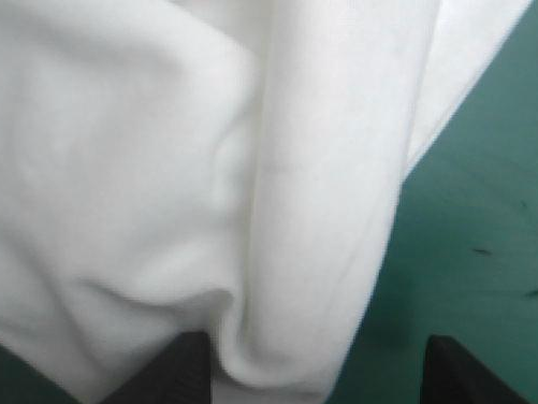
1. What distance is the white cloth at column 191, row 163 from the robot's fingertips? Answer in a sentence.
The white cloth at column 191, row 163 is 5cm away.
